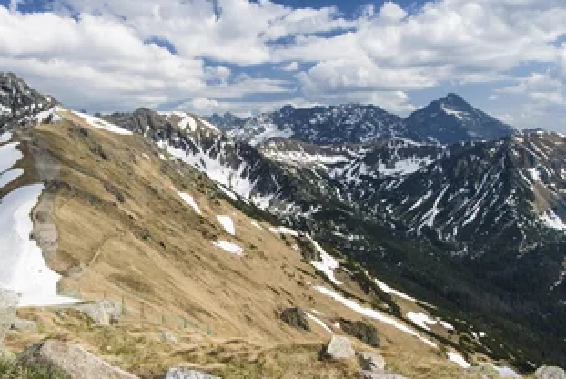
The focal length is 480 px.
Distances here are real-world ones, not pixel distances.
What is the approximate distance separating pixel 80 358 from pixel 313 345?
16.7m

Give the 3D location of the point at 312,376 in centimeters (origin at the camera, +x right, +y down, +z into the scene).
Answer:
(102, 713, 1790)

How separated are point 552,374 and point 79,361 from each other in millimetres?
28364

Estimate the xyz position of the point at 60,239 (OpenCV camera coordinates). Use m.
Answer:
(-29.40, 6.80, 59.80)

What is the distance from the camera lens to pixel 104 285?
51710 mm

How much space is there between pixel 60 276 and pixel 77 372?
45.9 metres

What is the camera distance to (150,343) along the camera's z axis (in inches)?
861

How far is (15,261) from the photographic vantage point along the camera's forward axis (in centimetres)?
4888

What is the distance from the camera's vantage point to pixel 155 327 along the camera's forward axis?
30.1 metres

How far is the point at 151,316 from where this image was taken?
147 feet

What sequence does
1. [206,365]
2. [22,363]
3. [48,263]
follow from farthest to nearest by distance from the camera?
[48,263]
[206,365]
[22,363]

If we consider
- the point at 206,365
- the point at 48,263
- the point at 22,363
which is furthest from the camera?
the point at 48,263

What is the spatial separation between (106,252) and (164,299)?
42.4ft

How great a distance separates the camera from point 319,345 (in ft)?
78.2

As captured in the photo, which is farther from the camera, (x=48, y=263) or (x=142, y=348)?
(x=48, y=263)

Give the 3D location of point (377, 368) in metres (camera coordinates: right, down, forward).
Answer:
(3.76, 7.45, 19.73)

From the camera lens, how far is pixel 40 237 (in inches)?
2273

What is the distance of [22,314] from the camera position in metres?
25.9

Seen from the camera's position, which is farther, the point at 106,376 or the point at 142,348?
the point at 142,348

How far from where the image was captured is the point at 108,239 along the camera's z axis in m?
71.5

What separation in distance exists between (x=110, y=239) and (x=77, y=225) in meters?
5.40

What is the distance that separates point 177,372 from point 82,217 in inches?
2979

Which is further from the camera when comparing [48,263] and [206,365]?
[48,263]
